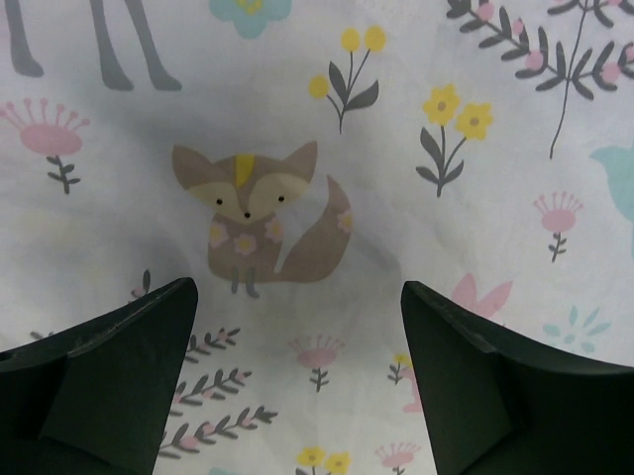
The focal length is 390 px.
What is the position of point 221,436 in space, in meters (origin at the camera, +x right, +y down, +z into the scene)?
(-0.043, 0.092, 0.182)

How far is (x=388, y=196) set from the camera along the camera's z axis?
0.509 feet

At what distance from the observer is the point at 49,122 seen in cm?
12.1

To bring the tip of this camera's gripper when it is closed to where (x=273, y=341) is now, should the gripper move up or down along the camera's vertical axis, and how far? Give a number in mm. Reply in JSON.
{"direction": "down", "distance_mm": 26}

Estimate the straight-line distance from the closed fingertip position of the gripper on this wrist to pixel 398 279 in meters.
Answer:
0.05

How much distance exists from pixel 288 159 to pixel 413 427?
0.513 ft

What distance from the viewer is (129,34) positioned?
4.62 inches

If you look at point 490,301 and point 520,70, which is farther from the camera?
point 490,301

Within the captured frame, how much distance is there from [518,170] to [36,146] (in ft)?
0.59

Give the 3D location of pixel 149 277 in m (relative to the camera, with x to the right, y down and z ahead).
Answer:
(-0.062, 0.013, 0.146)

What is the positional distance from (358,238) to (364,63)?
0.07m

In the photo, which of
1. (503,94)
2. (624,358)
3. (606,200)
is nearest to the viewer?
(503,94)

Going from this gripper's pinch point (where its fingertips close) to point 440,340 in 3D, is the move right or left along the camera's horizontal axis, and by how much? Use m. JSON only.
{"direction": "right", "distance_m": 0.042}

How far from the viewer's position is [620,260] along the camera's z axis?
19.3 centimetres

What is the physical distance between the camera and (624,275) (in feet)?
0.65

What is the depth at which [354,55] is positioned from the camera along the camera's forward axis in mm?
133

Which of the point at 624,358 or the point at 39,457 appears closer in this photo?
the point at 39,457

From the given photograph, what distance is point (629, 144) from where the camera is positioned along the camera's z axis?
0.17 metres

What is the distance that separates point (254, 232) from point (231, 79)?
5.4 cm

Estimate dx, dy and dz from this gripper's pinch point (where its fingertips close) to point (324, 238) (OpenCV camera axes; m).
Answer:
(0.010, -0.019, 0.006)

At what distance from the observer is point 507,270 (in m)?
0.18

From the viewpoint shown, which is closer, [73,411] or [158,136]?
[73,411]

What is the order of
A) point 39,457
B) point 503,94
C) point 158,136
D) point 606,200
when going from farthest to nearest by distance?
point 606,200, point 503,94, point 158,136, point 39,457

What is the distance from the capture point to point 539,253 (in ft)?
0.59

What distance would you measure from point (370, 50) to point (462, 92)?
0.130 ft

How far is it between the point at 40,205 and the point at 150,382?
0.240 ft

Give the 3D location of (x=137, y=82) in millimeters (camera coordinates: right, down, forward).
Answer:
(-56, -52, 122)
